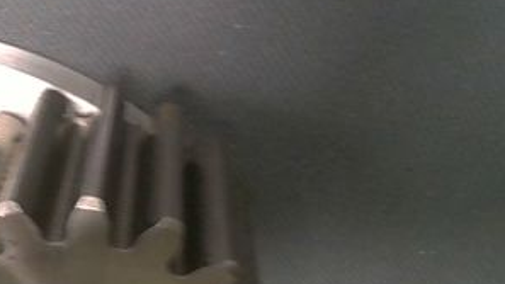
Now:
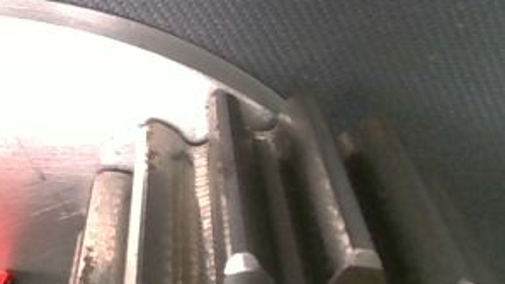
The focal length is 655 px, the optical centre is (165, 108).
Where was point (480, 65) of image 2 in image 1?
[263, 55]
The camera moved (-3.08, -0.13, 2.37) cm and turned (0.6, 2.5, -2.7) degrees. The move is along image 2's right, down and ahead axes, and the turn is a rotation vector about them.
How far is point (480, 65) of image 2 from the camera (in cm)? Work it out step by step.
In image 1: (263, 55)
Lens distortion: small
Without the rotation = (263, 55) rotated by (-0.6, -2.5, 2.7) degrees = (236, 66)
Shift in x = 236 − 480 = -244 px
Pixels from centre = 236 − 165 = 71 px
Depth = (focal length × move right − pixels from centre × move ahead) ÷ shift = (655 × (-3.08) − 71 × 2.37) ÷ (-244) = (-2017.4 − 168.27) ÷ (-244) = -2185.67 ÷ (-244) = 9.0 cm
